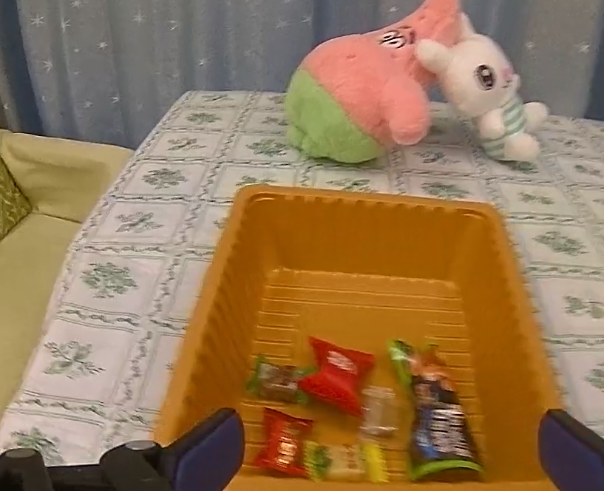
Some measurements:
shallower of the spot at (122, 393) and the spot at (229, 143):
spot at (122, 393)
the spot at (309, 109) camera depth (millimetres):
581
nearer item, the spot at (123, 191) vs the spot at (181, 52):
spot at (123, 191)
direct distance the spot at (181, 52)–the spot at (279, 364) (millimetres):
821
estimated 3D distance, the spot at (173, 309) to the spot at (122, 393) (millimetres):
88
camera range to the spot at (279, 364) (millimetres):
376
